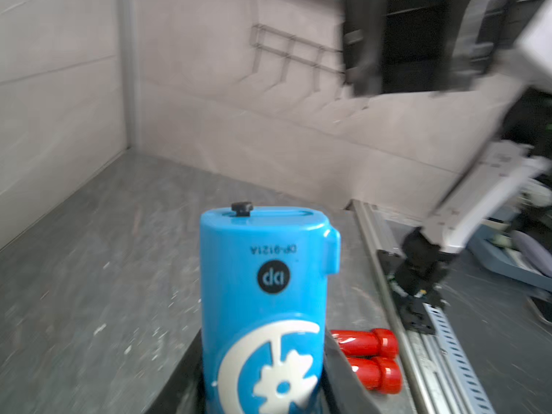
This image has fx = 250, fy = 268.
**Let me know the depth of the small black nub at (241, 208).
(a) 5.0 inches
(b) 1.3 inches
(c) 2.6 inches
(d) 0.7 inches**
c

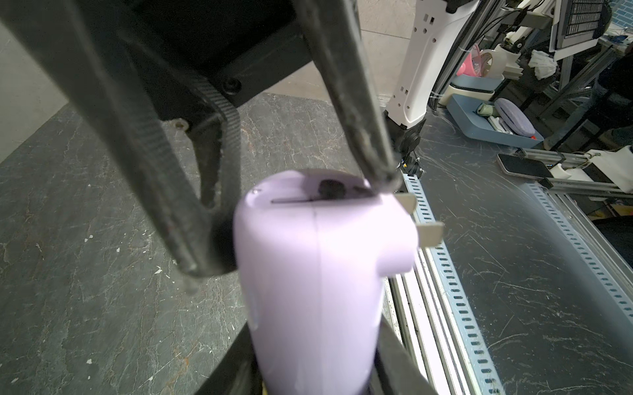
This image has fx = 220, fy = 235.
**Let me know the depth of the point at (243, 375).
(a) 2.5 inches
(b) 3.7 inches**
a

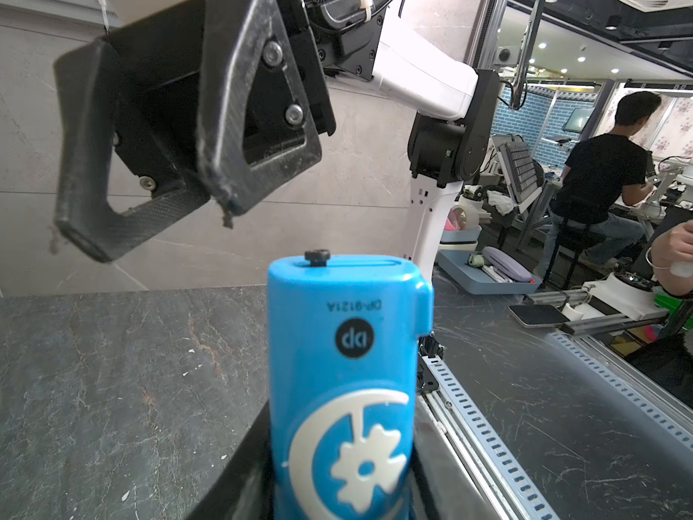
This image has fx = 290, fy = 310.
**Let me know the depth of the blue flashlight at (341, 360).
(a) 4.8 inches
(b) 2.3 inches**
b

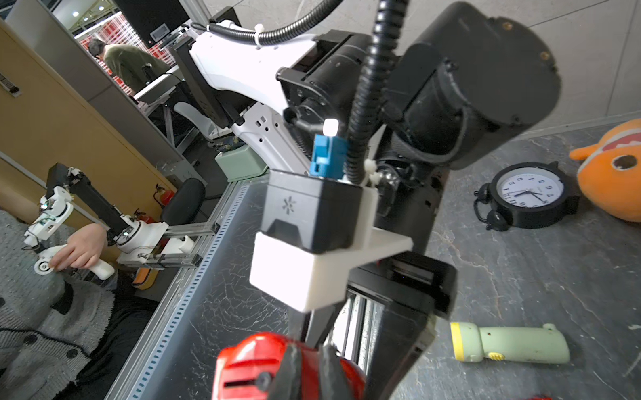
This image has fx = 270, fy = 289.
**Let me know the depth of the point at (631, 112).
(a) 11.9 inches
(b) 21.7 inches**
b

